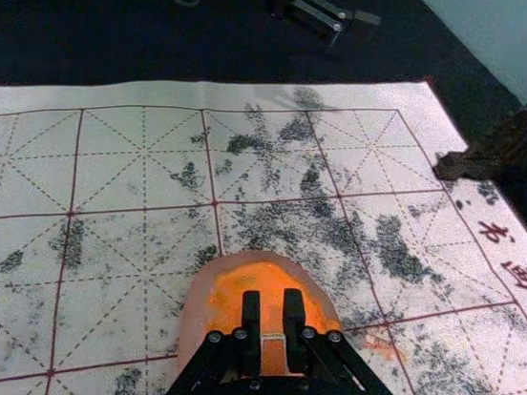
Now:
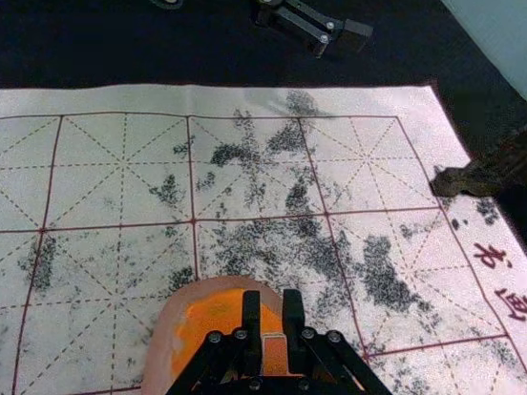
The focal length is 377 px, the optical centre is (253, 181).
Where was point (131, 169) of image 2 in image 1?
[152, 157]
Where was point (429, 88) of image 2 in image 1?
[425, 84]
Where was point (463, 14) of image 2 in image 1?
[451, 19]
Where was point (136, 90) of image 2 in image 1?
[151, 86]
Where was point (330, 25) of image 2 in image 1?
[342, 15]
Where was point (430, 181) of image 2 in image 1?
[432, 166]
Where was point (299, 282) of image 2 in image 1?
[318, 258]
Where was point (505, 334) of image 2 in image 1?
[514, 301]
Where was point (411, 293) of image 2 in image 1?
[424, 266]
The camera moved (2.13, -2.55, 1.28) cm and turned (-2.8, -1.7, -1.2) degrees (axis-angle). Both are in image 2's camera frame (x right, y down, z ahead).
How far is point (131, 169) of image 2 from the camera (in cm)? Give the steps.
Same point in image 1: (152, 157)
Lens distortion: small
Without the rotation = (152, 157) rotated by (2.8, 1.7, 1.2) degrees = (164, 137)
Parallax in x = 164 - 131 = 33 px
Pixels from centre = 164 - 253 = -89 px
Depth = (focal length · move right - pixels from centre · move ahead) / parallax = (377 · 2.13 - (-89) · 1.28) / 33 = (803.01 - (-113.92)) / 33 = 916.93 / 33 = 27.8 cm
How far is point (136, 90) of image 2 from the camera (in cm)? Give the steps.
Same point in image 1: (151, 86)
Lens distortion: small
Without the rotation = (151, 86) rotated by (2.8, 1.7, 1.2) degrees = (164, 65)
Parallax in x = 164 - 136 = 28 px
Pixels from centre = 164 - 253 = -89 px
Depth = (focal length · move right - pixels from centre · move ahead) / parallax = (377 · 2.13 - (-89) · 1.28) / 28 = (803.01 - (-113.92)) / 28 = 916.93 / 28 = 32.7 cm
